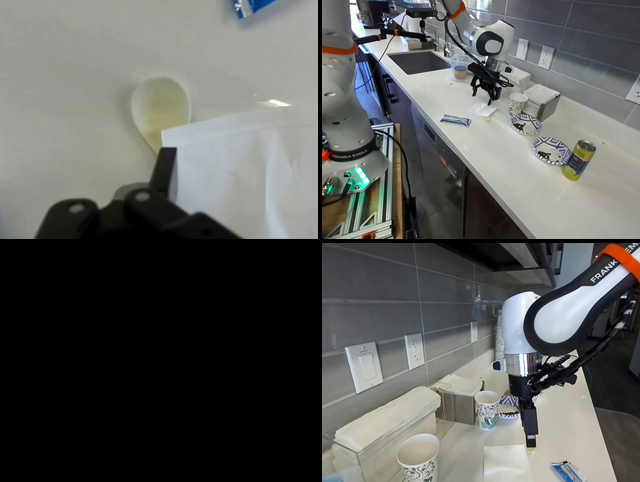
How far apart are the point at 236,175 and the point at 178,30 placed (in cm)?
10.4

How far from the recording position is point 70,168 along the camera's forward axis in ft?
0.79

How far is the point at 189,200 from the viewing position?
0.25 metres

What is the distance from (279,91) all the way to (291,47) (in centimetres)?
3.0

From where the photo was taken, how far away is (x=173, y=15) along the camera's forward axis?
0.22 m

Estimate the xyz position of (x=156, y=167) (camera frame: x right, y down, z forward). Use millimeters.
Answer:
(0, 18, 137)

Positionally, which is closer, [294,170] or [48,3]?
[48,3]

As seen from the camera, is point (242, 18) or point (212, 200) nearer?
point (242, 18)

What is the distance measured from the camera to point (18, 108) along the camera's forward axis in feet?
0.76

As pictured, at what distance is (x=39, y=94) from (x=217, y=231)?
170 mm

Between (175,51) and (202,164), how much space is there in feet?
0.25

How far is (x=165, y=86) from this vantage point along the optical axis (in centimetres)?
23.0

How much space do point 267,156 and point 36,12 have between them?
170 mm

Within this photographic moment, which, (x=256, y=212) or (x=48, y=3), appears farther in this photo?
(x=256, y=212)

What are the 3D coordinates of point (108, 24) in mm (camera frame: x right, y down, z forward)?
(-29, -57, 223)

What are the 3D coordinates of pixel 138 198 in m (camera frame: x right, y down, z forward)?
(-0.006, 0.024, 0.115)

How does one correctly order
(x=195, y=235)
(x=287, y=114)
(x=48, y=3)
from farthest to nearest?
(x=287, y=114) > (x=48, y=3) > (x=195, y=235)

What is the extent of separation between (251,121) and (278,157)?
34mm

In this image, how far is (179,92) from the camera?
231 millimetres

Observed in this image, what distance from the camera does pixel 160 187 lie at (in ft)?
0.41

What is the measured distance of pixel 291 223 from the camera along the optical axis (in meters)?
0.26

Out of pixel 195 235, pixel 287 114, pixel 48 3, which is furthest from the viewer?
pixel 287 114

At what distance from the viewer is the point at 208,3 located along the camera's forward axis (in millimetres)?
222
